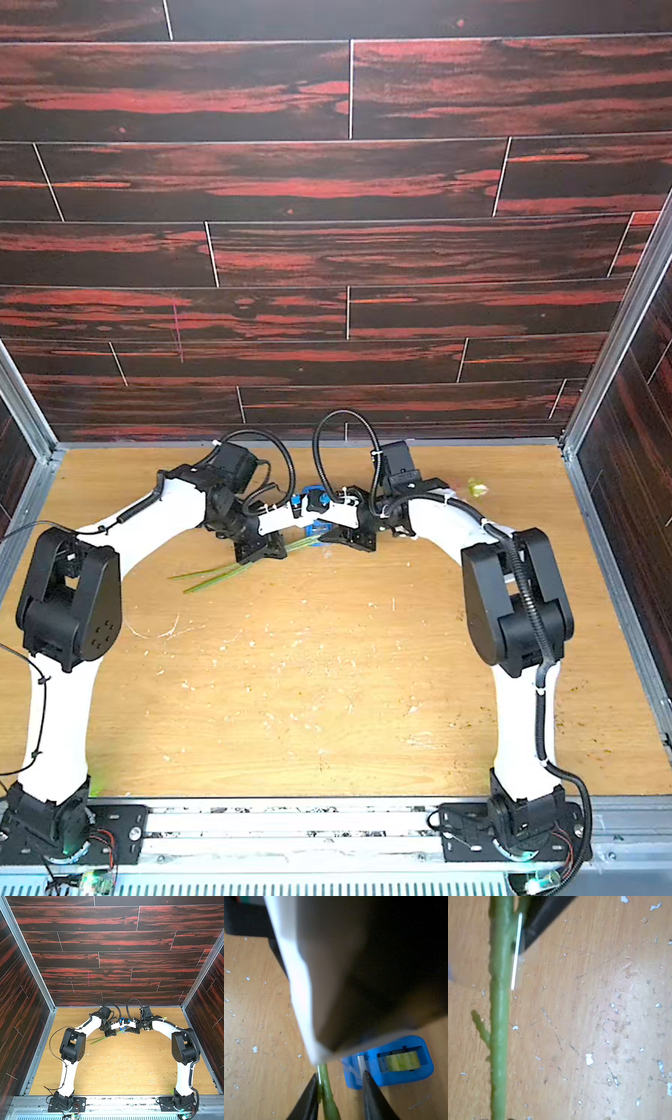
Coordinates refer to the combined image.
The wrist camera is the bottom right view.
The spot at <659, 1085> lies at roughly nineteen centimetres from the camera.
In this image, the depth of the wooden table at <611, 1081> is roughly seventeen centimetres.
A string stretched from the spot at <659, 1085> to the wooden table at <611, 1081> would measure four centimetres.
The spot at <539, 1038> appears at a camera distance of sixteen centimetres.
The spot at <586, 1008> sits seventeen centimetres from the camera.
